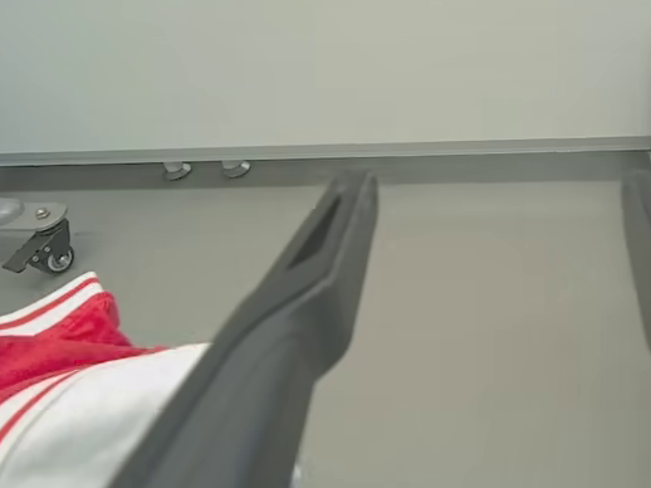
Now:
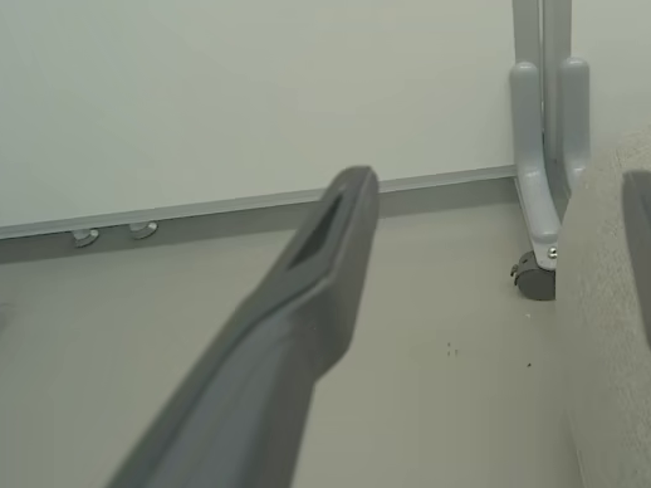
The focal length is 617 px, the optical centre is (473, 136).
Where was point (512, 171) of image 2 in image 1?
[649, 144]
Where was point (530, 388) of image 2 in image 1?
out of view
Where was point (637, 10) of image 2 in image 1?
out of view
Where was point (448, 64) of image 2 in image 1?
[587, 8]
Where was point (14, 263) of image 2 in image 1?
[103, 190]
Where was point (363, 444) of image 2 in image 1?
[456, 450]
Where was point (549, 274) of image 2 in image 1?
out of view
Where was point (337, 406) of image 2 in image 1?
[427, 399]
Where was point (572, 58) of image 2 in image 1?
out of view
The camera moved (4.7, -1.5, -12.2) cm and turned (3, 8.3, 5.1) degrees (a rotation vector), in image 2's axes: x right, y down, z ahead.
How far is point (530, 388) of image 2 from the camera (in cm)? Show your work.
Match in image 1: out of view, so can't triangulate
Depth ≈ 65.9 cm
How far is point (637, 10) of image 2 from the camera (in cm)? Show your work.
Match in image 1: out of view, so can't triangulate
Depth ≈ 78.0 cm
